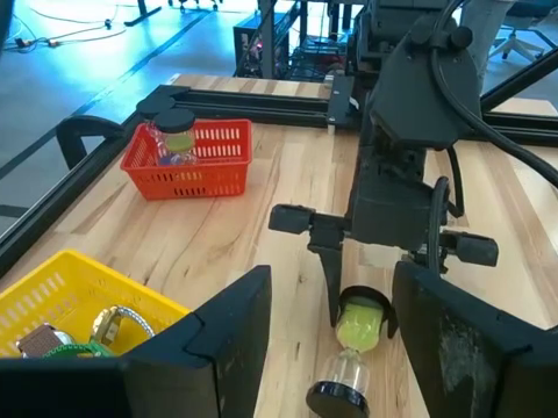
I need the yellow basket at (x=61, y=296) at the red basket at (x=213, y=178). Do I move it left or right in the picture?
right
To land on the red basket at (x=213, y=178), should the yellow basket at (x=61, y=296) move up or down on screen?
up
